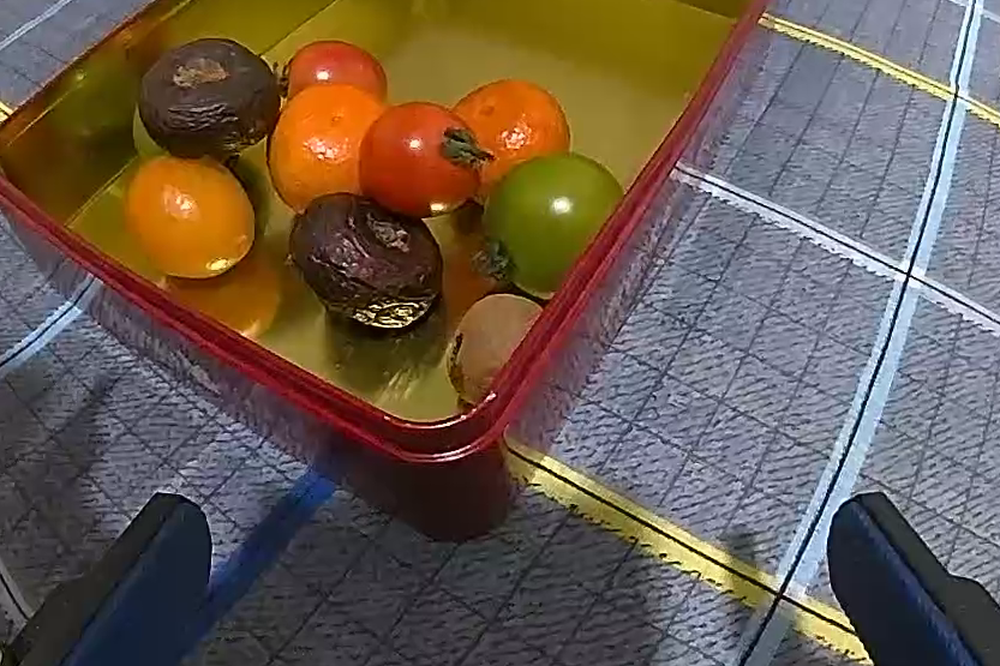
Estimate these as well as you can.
Q: If the robot picked up the green tomato at (x=546, y=209), which way would it have to carry it in the image to reach the dark brown wrinkled fruit at (x=207, y=100), down or up?
A. down
B. up
A: B. up
Q: In the photo, is the red tomato at (x=419, y=160) right or left of the dark brown wrinkled fruit at (x=207, y=100)?
A. left
B. right
A: B. right
Q: Compared to the green tomato at (x=546, y=209), is the dark brown wrinkled fruit at (x=207, y=100) more to the left or to the right in this photo?
A. left
B. right
A: A. left
Q: From what you can see, is the red tomato at (x=419, y=160) too wide to fit between fingers opened to 0.6 inches?
A. No
B. Yes
A: B. Yes
